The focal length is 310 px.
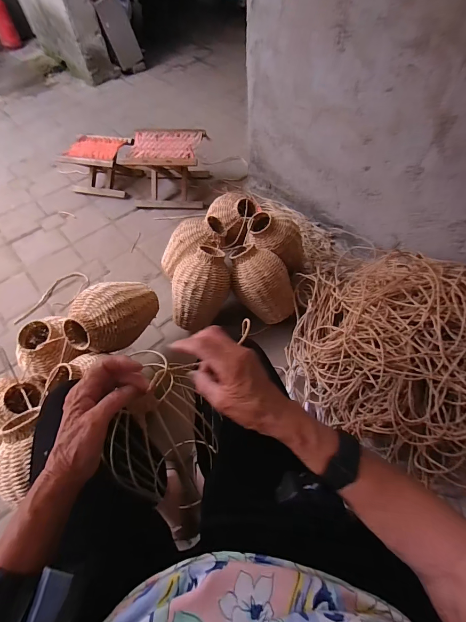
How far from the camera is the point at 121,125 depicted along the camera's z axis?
2.01 m

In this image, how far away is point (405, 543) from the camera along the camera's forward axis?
29.3cm

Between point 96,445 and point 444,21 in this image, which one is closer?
point 96,445

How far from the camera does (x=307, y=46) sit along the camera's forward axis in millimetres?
935

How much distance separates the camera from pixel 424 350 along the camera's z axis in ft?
2.39

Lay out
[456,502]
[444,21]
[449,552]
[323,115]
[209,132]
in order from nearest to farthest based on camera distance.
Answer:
[449,552] → [444,21] → [456,502] → [323,115] → [209,132]

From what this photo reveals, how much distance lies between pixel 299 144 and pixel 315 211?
0.873 feet

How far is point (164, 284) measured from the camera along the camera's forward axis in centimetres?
119.6

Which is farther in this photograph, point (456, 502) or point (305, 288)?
point (305, 288)

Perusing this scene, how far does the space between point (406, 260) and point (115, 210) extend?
1.26 meters

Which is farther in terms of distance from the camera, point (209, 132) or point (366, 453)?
point (209, 132)

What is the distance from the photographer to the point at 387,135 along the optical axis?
3.001ft

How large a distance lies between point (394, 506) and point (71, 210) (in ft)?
5.47

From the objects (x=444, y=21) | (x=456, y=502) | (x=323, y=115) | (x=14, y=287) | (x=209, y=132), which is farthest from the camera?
(x=209, y=132)

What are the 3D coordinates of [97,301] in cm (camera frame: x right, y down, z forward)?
(-32.8, -2.3, 75.1)

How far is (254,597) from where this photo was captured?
0.822ft

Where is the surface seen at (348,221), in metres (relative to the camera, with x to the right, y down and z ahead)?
(0.454, -0.352, 1.217)

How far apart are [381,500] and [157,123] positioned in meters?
2.31

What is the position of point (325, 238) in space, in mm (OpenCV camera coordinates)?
(390, -307, 1311)

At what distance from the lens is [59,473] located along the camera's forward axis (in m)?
0.29

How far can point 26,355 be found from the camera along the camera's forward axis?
0.76 m

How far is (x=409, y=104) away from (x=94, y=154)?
4.231ft

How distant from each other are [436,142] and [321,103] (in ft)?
1.24
